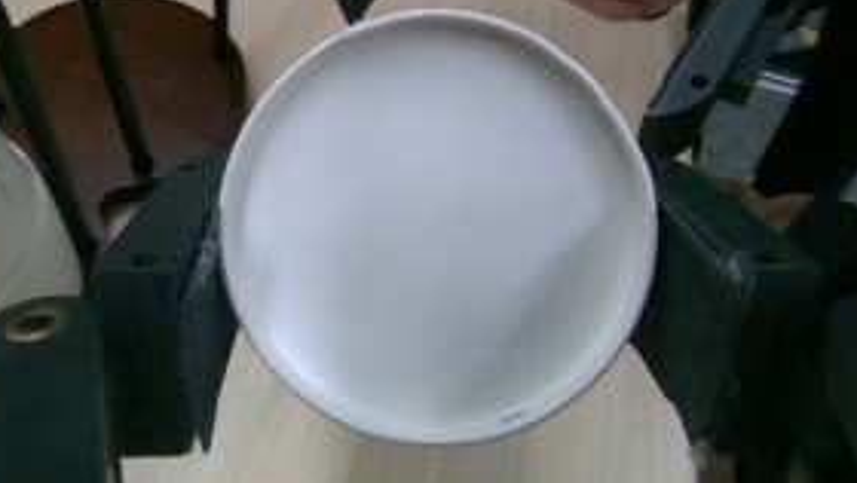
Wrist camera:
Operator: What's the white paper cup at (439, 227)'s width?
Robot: 5.3 centimetres
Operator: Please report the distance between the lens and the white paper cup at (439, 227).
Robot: 8.4 centimetres
